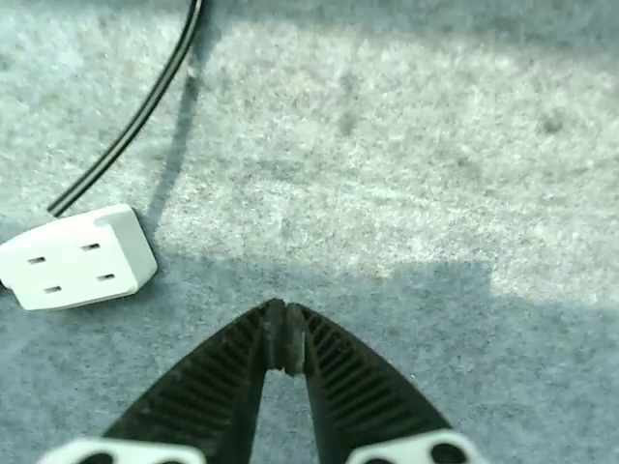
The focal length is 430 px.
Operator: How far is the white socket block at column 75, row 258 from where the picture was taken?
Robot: 15 cm
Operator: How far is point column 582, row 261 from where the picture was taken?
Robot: 17 cm
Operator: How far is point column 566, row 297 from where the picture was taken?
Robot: 17 cm
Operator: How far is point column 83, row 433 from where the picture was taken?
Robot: 20 cm
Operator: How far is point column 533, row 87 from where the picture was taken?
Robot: 15 cm
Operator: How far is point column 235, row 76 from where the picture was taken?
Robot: 15 cm
